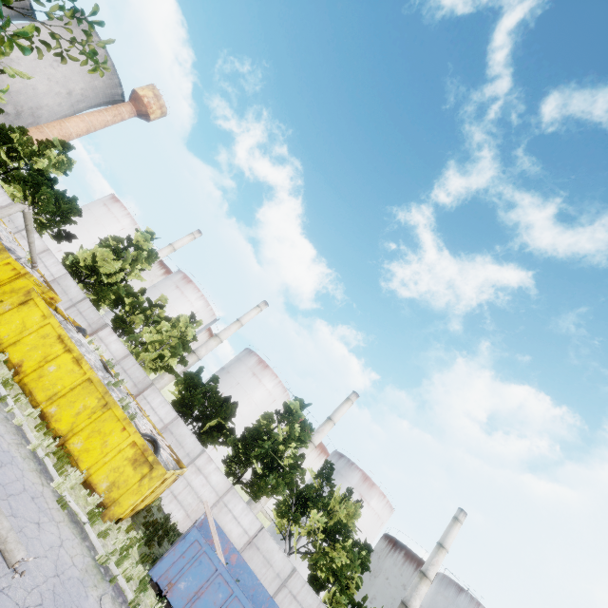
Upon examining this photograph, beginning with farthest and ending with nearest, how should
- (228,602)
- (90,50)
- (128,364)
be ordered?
(128,364), (228,602), (90,50)

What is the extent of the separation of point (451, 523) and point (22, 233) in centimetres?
6640

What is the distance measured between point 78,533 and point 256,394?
41.5m

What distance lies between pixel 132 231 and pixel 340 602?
225 feet

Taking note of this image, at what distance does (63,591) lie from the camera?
7.98 m

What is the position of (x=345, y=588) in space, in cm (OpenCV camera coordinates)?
(315, 2167, 2316)

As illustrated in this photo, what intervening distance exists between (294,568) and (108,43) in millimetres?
23449

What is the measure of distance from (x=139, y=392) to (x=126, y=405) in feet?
23.7

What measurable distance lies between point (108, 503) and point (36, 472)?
10.3ft

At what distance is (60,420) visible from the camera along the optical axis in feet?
43.3

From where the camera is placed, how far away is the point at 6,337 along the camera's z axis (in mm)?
14312

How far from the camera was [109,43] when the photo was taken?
3.61 metres

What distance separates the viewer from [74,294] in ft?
75.5

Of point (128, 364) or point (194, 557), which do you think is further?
point (128, 364)

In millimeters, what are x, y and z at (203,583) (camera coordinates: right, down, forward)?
(-3892, 10864, 11805)

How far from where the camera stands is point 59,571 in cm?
832

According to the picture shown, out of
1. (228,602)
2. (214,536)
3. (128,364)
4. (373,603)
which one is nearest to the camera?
(228,602)

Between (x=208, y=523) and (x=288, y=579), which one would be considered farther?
(x=288, y=579)

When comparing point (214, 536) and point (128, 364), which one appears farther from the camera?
point (128, 364)

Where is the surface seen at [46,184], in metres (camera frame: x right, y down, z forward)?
(-25.29, -11.69, 29.81)

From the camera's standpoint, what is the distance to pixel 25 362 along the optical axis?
13977 mm

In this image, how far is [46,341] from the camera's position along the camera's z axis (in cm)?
1452

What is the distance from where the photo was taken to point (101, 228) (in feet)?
200
